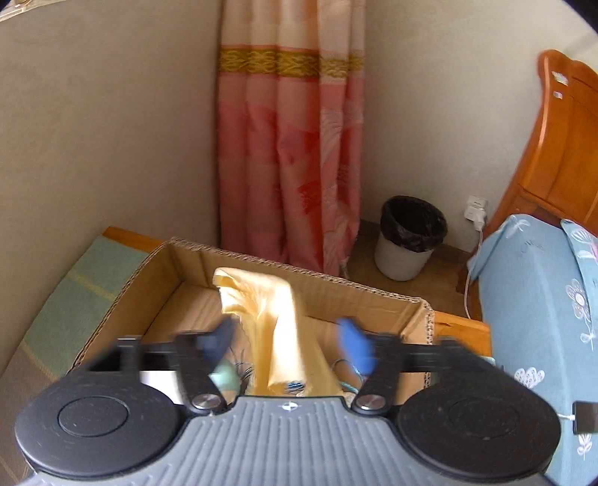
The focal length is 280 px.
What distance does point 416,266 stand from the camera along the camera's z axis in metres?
0.973

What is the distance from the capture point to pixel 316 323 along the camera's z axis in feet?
0.889

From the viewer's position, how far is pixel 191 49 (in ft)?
1.364

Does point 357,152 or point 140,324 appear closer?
point 140,324

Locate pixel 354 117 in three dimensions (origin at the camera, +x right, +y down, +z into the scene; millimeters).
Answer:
(170, -369, 659)

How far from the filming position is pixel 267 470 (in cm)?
3.8

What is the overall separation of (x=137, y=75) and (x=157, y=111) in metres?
0.090

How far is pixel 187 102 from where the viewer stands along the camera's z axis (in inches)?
18.96

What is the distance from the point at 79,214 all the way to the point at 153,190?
178 millimetres

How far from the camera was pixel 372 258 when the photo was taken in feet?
3.611

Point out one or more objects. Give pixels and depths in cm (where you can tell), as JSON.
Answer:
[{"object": "yellow cloth", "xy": [277, 322]}, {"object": "bed", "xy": [542, 299]}, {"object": "pink curtain", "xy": [288, 150], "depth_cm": 61.7}, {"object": "bin", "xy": [409, 239], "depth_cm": 87.2}]

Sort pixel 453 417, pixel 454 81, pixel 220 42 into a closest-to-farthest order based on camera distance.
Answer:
pixel 453 417, pixel 220 42, pixel 454 81

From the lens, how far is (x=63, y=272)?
304 mm

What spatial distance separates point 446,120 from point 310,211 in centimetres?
60.7

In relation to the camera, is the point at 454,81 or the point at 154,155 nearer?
the point at 154,155

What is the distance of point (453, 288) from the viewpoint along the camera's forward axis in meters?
1.016

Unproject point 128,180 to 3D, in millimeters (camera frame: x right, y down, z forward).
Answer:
(-275, -130, 404)

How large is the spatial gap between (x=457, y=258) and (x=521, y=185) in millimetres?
504
